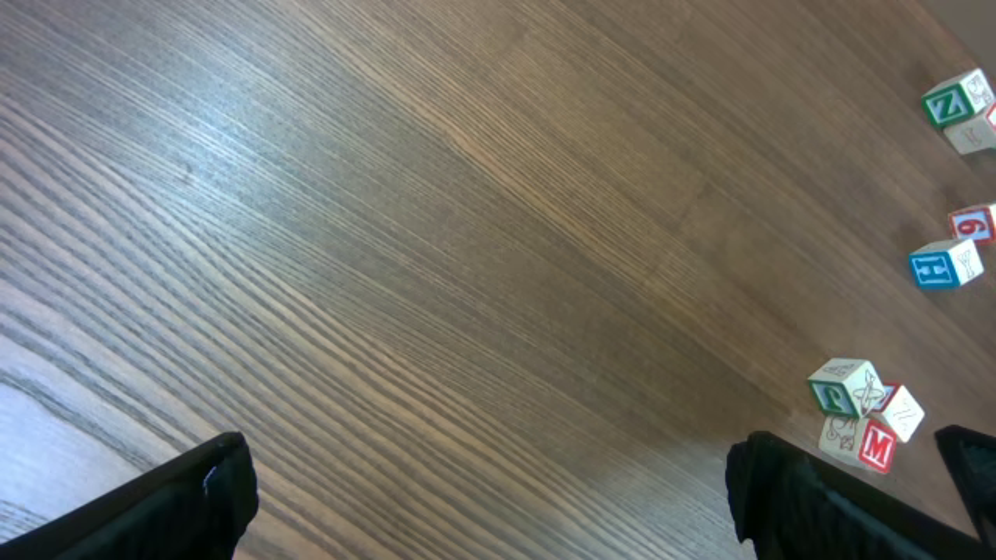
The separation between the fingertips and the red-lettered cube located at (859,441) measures 36 cm.
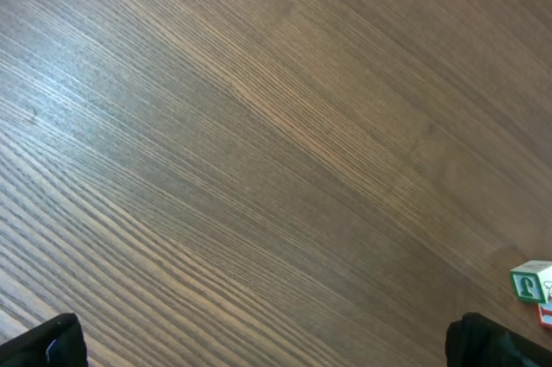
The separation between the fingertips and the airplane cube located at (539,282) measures 35 cm.
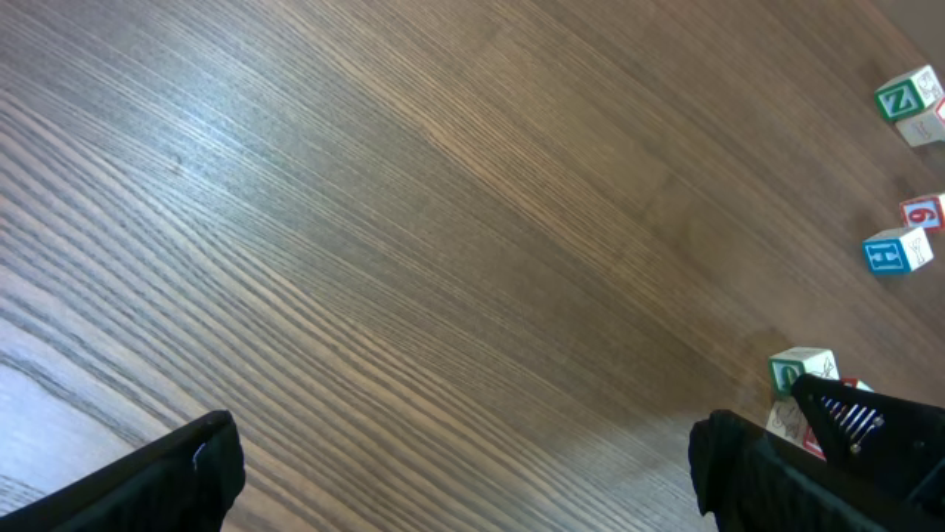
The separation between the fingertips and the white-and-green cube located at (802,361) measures 35 cm.
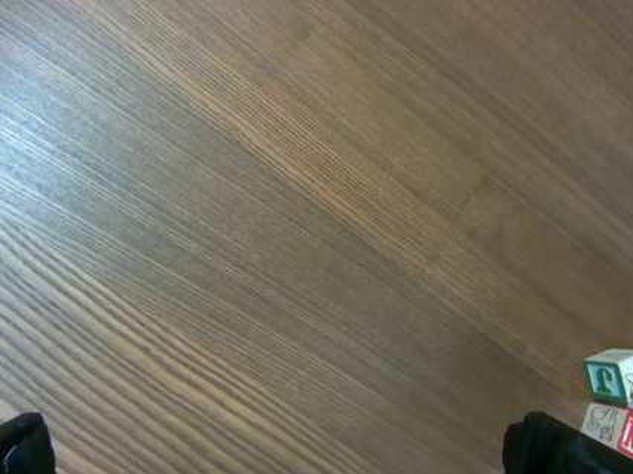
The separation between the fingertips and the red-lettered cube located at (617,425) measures 35 cm.
